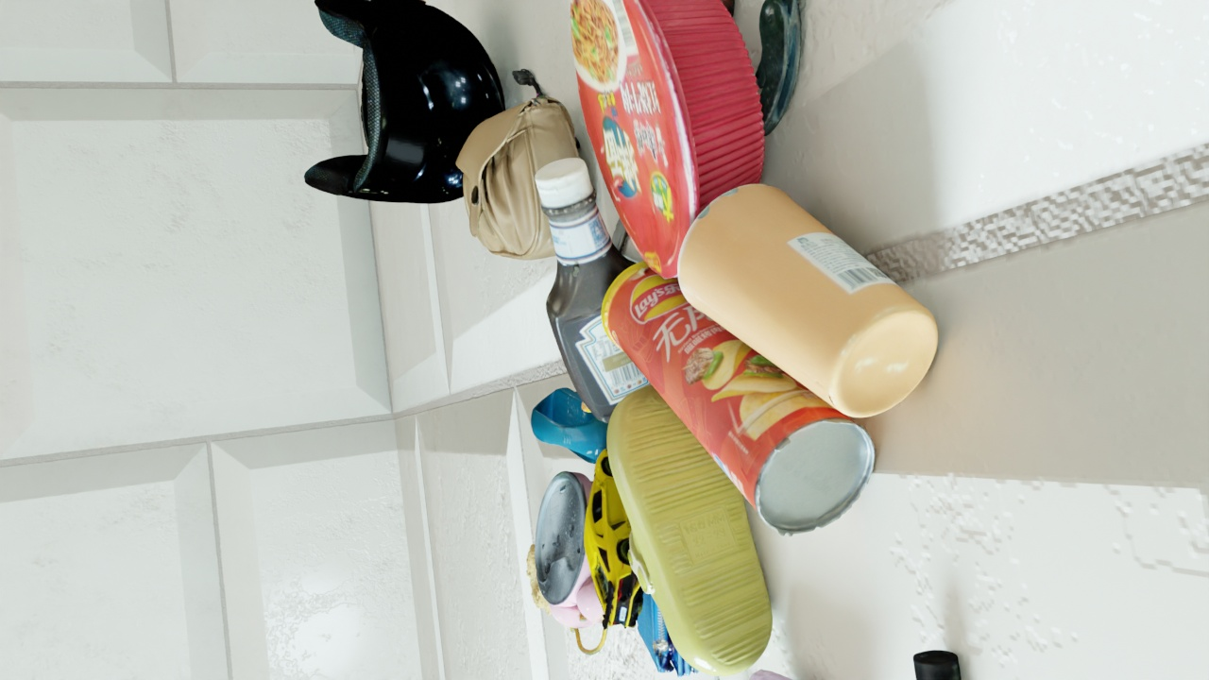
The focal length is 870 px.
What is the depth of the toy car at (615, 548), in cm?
66.9
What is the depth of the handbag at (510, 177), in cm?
84.6
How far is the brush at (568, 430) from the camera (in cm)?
79.1
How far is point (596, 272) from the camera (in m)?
0.60
